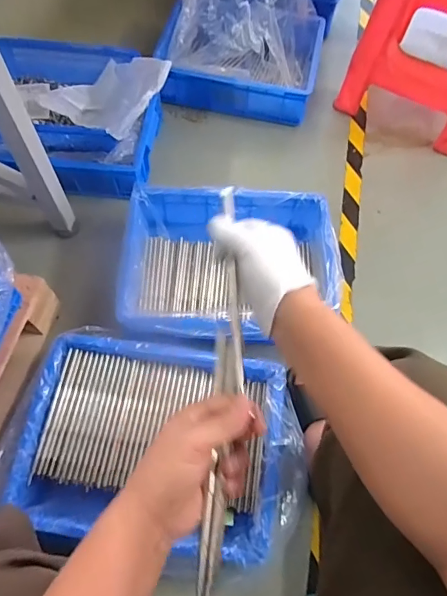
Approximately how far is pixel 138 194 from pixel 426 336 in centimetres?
80.8

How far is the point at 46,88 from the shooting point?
107.1cm

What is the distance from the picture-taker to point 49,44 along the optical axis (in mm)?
1066

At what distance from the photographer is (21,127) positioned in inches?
28.63

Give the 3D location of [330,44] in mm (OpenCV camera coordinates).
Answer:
(346, -820, 1444)

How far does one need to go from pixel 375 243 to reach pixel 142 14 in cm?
94.2

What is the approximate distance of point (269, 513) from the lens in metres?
0.680

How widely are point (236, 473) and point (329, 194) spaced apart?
858mm

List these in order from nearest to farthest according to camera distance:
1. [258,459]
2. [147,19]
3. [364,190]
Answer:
[258,459], [364,190], [147,19]

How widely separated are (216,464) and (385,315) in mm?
932

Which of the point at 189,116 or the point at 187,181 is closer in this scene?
the point at 187,181

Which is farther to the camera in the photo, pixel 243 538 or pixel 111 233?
pixel 111 233

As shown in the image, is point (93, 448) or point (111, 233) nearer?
point (93, 448)

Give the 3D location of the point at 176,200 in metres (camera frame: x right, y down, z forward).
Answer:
(-0.100, -0.209, 0.960)

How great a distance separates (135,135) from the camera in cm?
101.1

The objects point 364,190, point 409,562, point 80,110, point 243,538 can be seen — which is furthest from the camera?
point 364,190

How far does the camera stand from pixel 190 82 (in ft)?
3.800

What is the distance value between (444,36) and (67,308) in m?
1.388

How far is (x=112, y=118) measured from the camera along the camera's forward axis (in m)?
0.940

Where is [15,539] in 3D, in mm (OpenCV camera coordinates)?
(-238, 277, 513)

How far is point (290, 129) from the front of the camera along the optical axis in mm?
1212

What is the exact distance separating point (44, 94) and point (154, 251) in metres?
0.462

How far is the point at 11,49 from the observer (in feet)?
3.543
